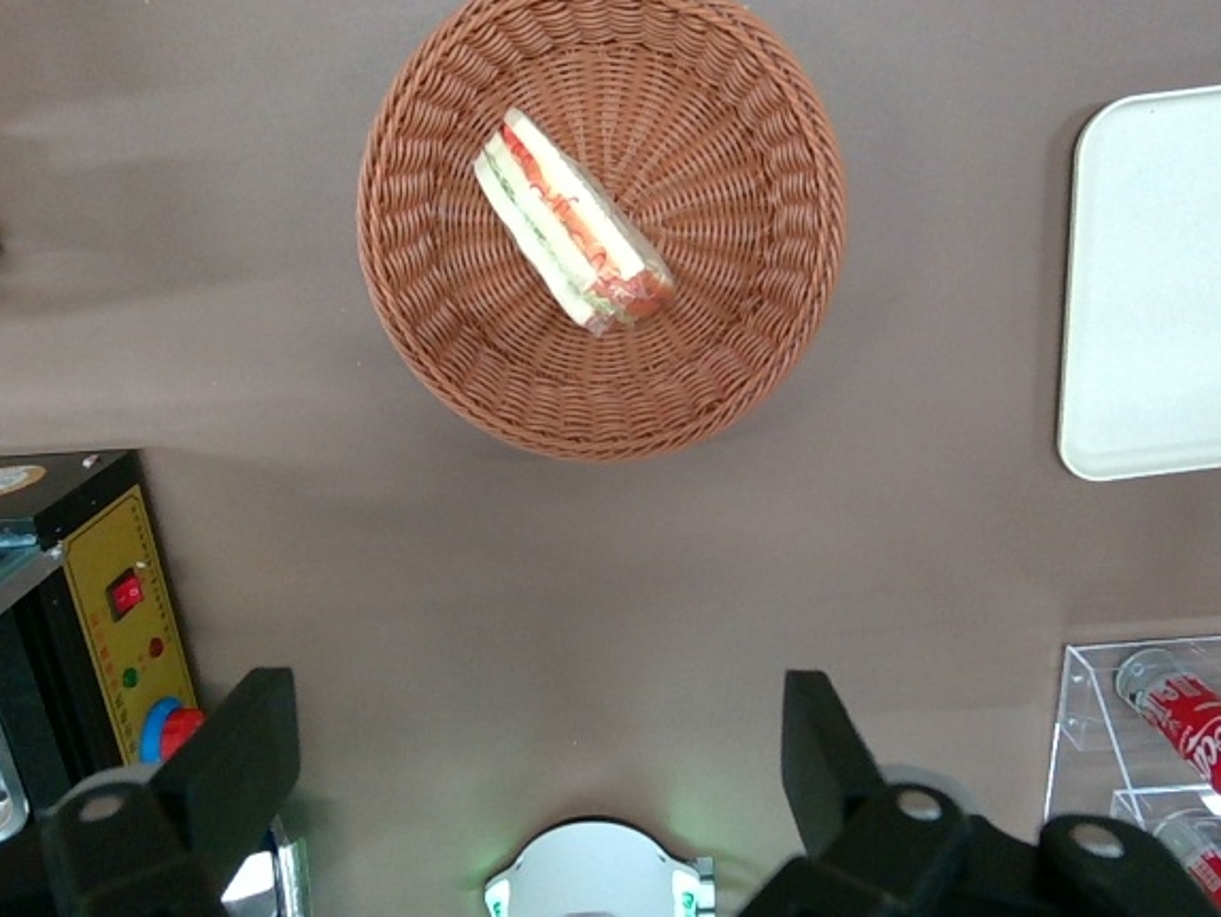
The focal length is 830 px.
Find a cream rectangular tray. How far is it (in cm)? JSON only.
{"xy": [1177, 279], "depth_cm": 56.0}
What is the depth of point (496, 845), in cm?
71.5
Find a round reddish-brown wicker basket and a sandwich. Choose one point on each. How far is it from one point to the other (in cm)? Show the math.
Round reddish-brown wicker basket: pixel (754, 326), depth ≈ 54.1 cm
Sandwich: pixel (566, 222), depth ≈ 45.0 cm
Difference across the image ≈ 12.7 cm
Depth difference = 54.1 − 45.0 = 9.1 cm
Total distance = √(difference across the image² + depth difference²) = √(12.7² + 9.1²) = 15.6 cm
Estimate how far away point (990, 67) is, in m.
0.52
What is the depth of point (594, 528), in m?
0.62
